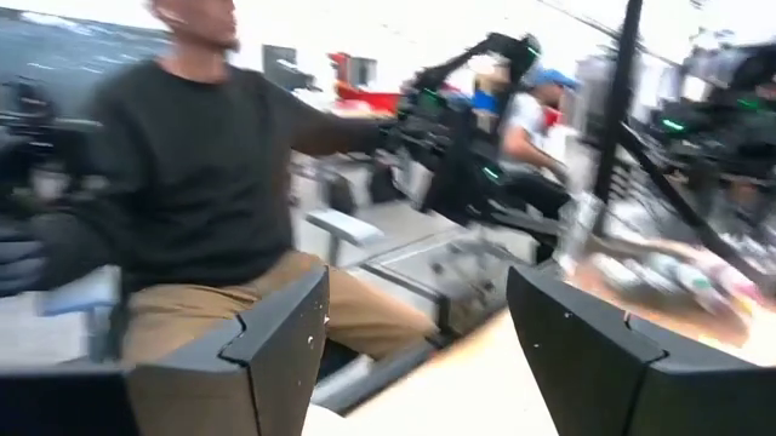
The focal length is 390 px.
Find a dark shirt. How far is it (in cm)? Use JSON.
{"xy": [178, 216], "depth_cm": 68.0}
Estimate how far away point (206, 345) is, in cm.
6.4
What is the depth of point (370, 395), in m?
0.36
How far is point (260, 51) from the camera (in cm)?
381.6
